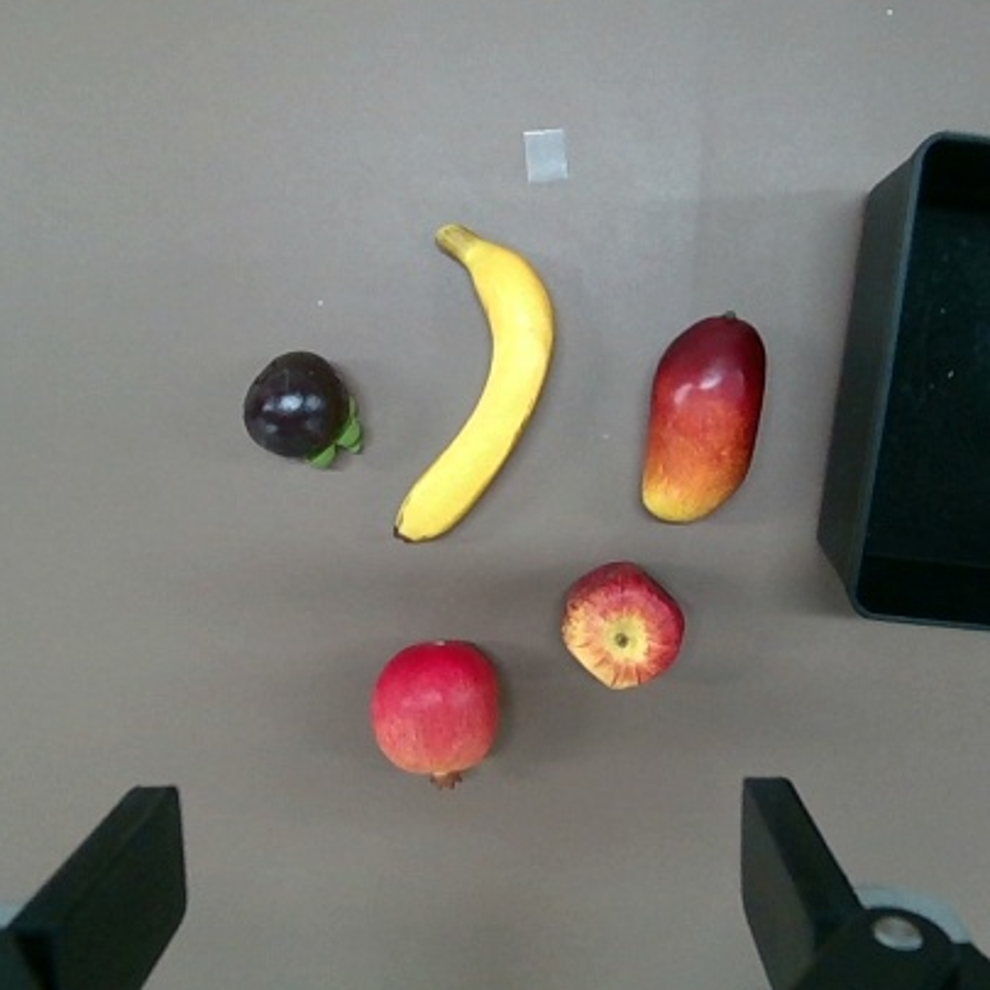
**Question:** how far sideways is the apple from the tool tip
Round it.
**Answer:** Roughly 6cm to the right.

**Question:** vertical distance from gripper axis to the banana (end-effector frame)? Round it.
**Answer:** 7cm up relative to the gripper axis.

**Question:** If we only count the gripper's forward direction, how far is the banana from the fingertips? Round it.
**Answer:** Close to 39cm.

